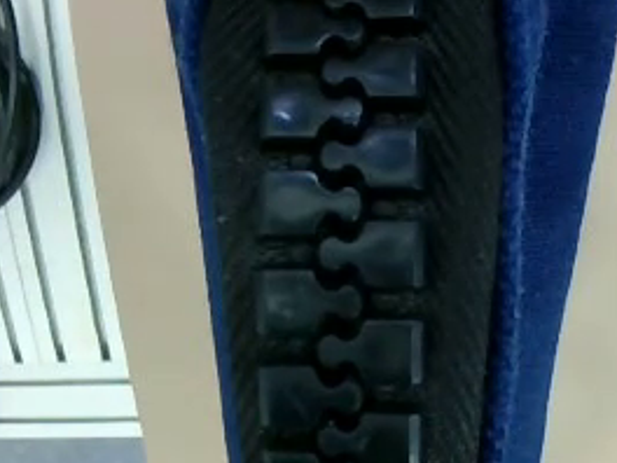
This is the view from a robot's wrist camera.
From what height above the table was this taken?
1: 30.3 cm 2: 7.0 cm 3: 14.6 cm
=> 1
